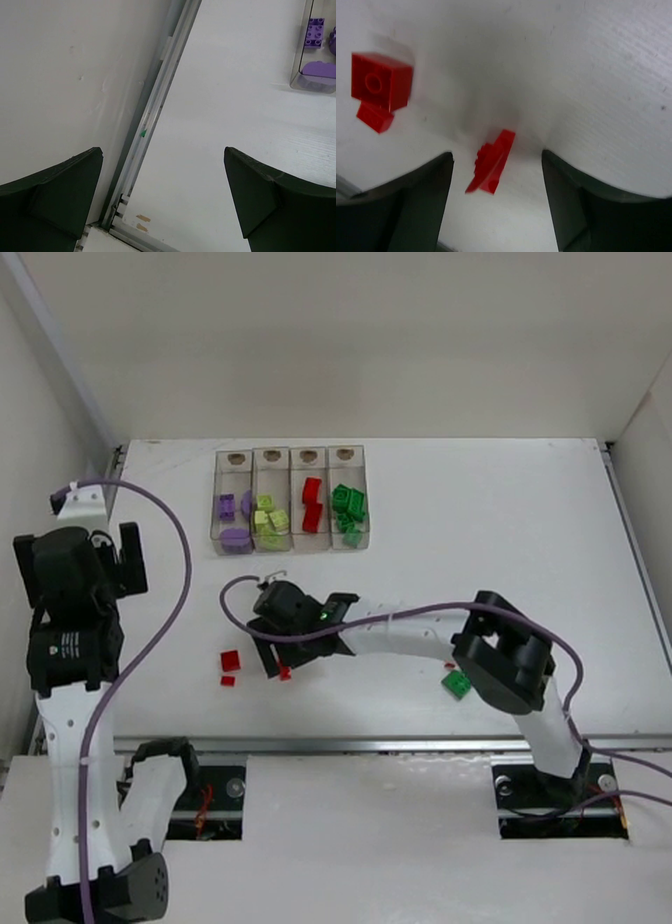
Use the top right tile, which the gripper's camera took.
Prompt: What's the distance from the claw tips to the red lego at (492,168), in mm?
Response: I'd put it at 19 mm.

